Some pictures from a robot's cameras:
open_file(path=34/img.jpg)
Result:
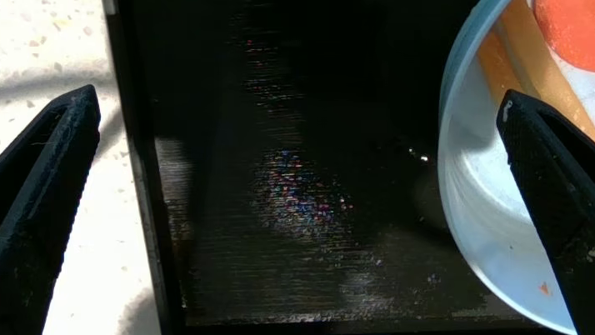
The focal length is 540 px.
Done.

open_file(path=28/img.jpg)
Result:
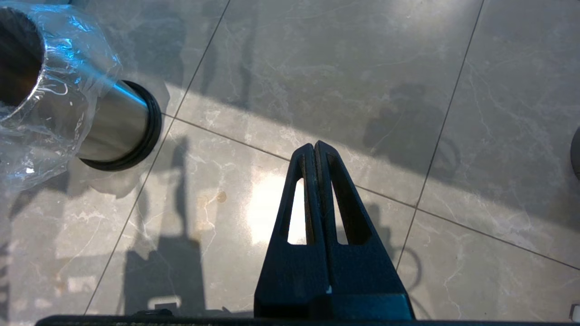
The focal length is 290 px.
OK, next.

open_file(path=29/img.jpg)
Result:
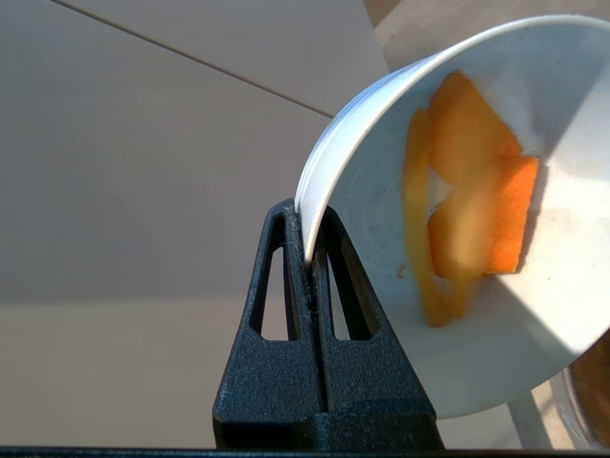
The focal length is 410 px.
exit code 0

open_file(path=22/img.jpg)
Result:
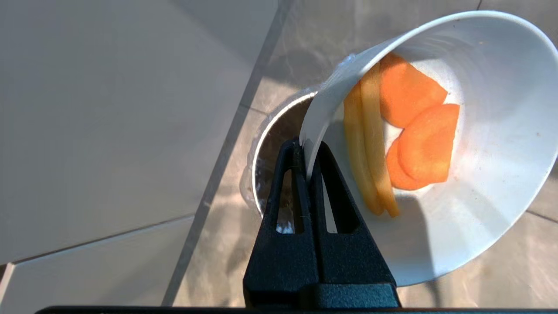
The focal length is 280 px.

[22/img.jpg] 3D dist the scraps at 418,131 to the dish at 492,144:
34 mm
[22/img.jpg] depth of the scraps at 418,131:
137 mm
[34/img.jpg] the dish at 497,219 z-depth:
181 mm
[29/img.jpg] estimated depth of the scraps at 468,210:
156 mm
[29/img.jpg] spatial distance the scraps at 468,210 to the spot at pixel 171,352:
164 mm
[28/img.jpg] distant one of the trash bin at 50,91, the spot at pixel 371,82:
the spot at pixel 371,82
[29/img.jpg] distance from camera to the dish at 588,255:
152 mm
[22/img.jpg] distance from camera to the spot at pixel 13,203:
225 mm
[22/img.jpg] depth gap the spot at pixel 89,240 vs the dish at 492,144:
183 mm
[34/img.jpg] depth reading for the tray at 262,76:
182 mm
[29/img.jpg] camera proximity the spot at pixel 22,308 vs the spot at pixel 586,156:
the spot at pixel 586,156
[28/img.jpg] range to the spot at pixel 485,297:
581 mm
